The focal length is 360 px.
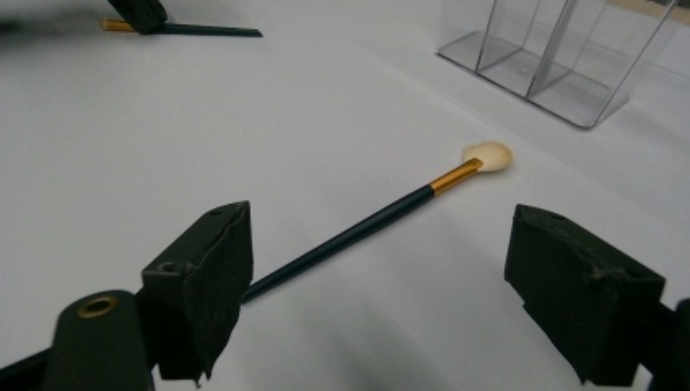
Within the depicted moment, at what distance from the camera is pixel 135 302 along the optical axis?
0.063 meters

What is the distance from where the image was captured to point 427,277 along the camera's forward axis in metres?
0.156

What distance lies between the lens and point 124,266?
167 mm

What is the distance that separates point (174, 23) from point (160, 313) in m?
0.337

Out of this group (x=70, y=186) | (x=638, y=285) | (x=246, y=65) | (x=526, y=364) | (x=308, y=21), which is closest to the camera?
(x=638, y=285)

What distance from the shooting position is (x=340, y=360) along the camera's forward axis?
0.445ft

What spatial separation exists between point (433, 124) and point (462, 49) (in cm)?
7.5

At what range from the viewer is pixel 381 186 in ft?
0.630

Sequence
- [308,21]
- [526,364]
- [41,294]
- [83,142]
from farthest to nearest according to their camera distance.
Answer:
[308,21] > [83,142] > [41,294] > [526,364]

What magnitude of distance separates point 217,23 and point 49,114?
160mm

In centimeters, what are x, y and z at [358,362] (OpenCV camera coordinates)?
(0.5, 6.4, 13.5)

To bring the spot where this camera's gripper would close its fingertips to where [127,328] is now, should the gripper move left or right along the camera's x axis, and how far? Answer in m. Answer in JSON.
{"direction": "left", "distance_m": 0.043}

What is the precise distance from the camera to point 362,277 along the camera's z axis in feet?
0.517

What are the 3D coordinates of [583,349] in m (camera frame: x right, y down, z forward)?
(0.048, 0.031, 0.071)

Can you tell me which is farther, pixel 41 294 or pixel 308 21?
pixel 308 21

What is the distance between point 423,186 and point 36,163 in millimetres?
233

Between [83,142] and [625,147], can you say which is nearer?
[625,147]

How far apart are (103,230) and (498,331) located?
7.62 inches

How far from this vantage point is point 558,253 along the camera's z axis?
77 millimetres

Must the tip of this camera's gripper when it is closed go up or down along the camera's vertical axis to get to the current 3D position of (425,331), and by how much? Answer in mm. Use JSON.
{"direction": "down", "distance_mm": 48}

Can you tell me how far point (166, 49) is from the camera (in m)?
0.302

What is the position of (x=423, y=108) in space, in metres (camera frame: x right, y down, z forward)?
(0.053, -0.058, 0.235)

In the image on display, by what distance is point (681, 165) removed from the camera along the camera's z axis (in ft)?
0.641

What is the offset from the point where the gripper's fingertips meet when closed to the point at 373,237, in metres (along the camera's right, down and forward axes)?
(0.005, 0.014, 0.059)

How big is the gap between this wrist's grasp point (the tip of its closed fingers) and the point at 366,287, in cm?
5.4

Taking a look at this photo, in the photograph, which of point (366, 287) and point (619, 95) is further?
point (619, 95)

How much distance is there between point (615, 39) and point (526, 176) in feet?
0.270
